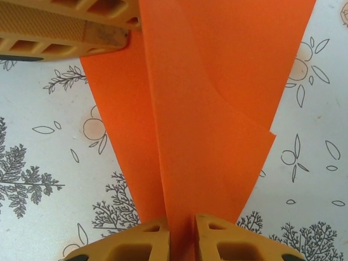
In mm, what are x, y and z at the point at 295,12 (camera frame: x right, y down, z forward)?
(57, -56, 117)

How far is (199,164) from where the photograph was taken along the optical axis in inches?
3.78

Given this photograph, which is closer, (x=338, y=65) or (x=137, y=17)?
(x=137, y=17)

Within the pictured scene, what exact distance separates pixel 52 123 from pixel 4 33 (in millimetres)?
43

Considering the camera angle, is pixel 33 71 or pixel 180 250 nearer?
pixel 180 250

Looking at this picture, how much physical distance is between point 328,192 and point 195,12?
9.9 cm

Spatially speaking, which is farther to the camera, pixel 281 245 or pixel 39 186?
pixel 39 186

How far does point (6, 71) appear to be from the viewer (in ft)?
0.376

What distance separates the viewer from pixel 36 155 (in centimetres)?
10.9

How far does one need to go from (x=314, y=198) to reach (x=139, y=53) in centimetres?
10.1

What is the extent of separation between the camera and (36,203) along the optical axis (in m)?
0.106

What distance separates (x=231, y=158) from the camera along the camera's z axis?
104 mm

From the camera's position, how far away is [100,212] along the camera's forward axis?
10.6cm

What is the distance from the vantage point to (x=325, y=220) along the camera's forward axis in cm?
10.5

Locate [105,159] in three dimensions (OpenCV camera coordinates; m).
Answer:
(-0.030, 0.013, 0.109)

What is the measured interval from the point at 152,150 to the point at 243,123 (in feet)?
0.135

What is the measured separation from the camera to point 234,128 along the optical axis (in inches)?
4.18

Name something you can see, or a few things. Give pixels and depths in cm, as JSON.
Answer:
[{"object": "paper", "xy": [220, 81], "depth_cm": 10.9}]
